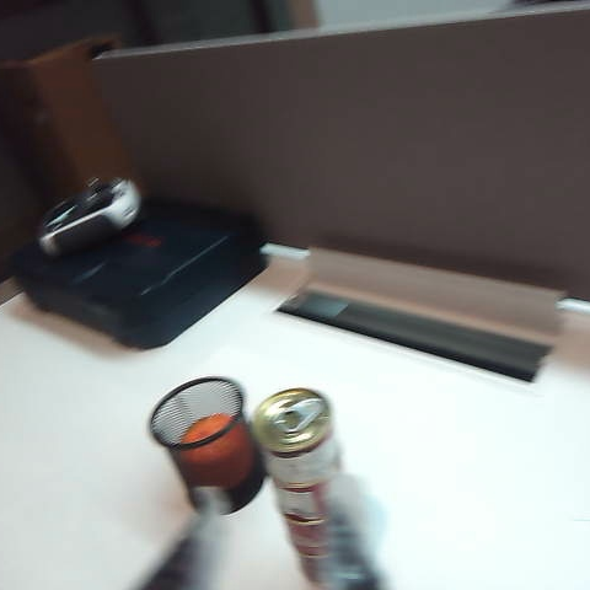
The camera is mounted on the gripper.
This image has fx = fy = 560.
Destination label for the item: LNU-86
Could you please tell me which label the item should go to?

The item should go to LNU-86.

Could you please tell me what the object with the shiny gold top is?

It is a can with a pull tab.

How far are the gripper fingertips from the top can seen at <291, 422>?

275 millimeters

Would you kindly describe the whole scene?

A white desk stands in front of a dark grey partition, with a long rectangular opening in its surface near the back. Towards the front, a black mesh cup with an orange object inside sits next to a gold-topped can, with blurry gripper fingers close by. On the left, a black and white device rests on a dark case, with a brown cardboard-like object behind it.

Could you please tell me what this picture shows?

The picture shows a white desk with a black mesh cup holding an orange object, a gold-topped can beside it, and a dark case further back.

